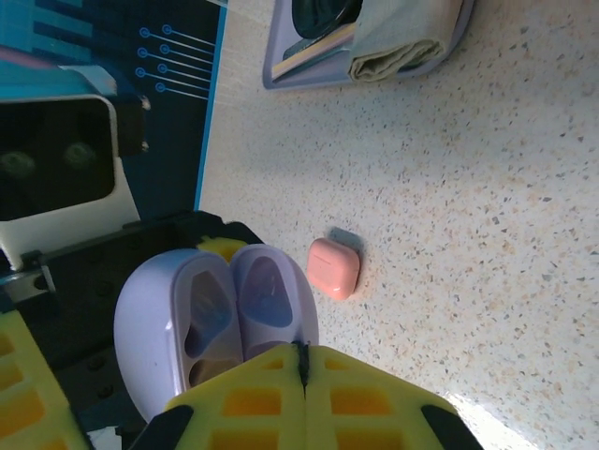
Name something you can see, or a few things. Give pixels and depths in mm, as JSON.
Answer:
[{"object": "lilac charging case", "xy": [215, 319], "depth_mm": 94}]

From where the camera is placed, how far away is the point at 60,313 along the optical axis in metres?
0.14

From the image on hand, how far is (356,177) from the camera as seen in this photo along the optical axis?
31.7 centimetres

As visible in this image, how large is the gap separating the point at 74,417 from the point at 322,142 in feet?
1.04

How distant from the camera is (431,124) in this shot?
0.25 m

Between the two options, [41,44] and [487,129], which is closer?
[487,129]

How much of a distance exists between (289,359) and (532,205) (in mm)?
170

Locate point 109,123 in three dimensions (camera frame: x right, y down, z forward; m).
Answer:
(-0.066, -0.036, 0.125)

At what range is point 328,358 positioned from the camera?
81 millimetres

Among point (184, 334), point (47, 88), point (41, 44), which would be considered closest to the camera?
point (184, 334)

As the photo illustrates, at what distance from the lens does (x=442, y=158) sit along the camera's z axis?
9.49 inches

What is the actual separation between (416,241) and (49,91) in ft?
0.72

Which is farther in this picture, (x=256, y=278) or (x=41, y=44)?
(x=41, y=44)

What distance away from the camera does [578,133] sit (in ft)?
0.57

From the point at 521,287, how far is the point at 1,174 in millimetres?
228

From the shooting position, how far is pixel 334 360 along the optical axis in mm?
80

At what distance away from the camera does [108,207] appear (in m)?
0.15

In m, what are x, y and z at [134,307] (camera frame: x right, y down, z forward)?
(-0.042, 0.020, 0.092)
